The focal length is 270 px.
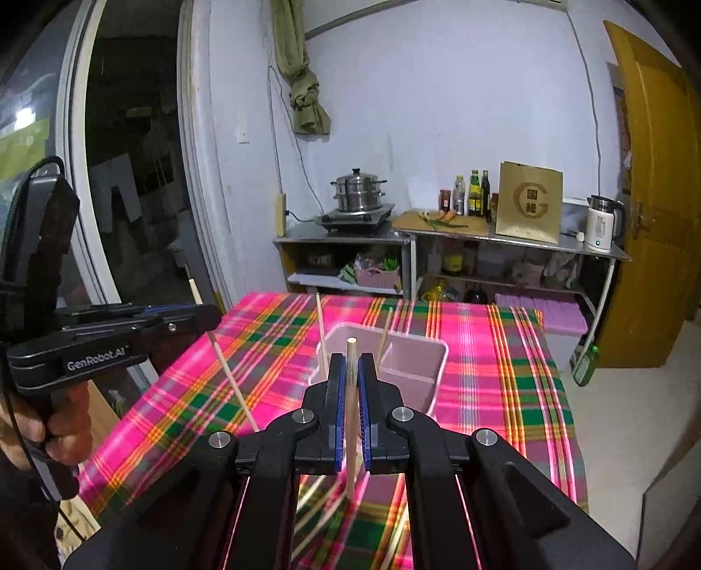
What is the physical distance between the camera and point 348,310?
655 mm

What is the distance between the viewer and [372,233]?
4.130 feet

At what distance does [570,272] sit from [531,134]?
0.792 m

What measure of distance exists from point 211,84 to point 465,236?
133.8 cm

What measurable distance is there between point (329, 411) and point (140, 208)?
290.4 cm

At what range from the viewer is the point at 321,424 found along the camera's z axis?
0.075 m

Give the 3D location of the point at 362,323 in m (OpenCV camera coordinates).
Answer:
(0.030, 0.064, 0.595)

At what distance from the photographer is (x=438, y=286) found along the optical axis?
1.558 meters

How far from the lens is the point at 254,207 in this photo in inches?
49.58

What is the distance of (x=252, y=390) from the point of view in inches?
17.34

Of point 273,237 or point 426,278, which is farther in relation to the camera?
point 426,278

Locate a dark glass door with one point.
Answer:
(127,167)

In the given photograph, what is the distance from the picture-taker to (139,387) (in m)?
0.870

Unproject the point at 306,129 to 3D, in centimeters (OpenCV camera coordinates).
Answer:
(-26.4, -102.7, 144.5)

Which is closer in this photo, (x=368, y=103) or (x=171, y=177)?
(x=368, y=103)

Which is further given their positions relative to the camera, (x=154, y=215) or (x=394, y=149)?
(x=154, y=215)

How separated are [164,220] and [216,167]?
7.204 feet

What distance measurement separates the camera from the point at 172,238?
2.647 meters
